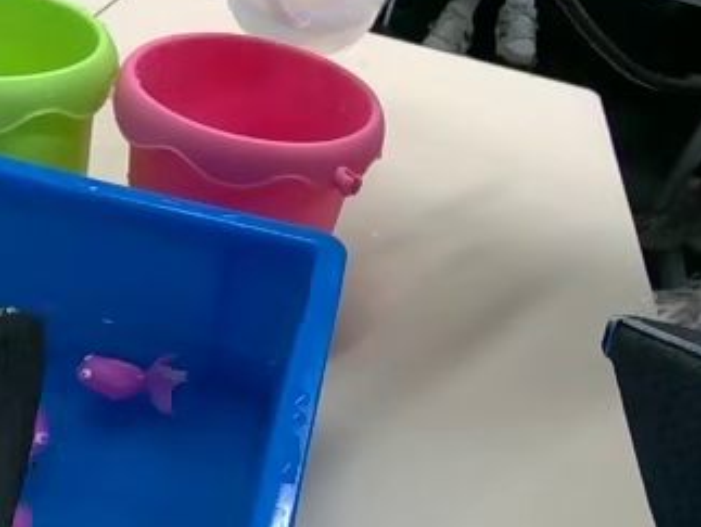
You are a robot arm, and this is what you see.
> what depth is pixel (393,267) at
about 16.9 inches
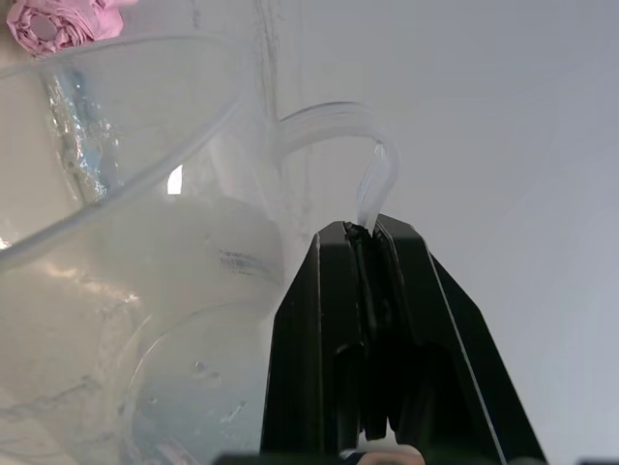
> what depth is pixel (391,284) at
about 2.6 inches
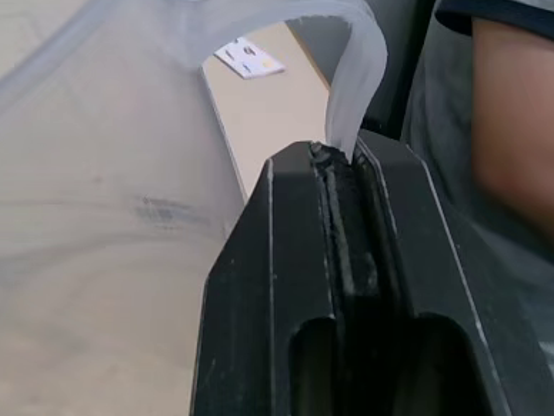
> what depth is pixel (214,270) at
about 2.4 inches
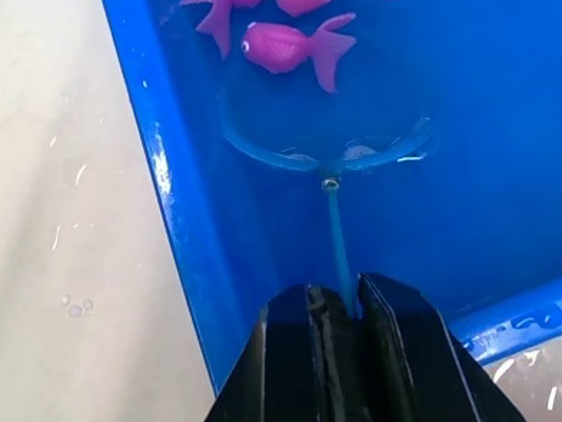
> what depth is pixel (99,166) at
about 8.7 inches
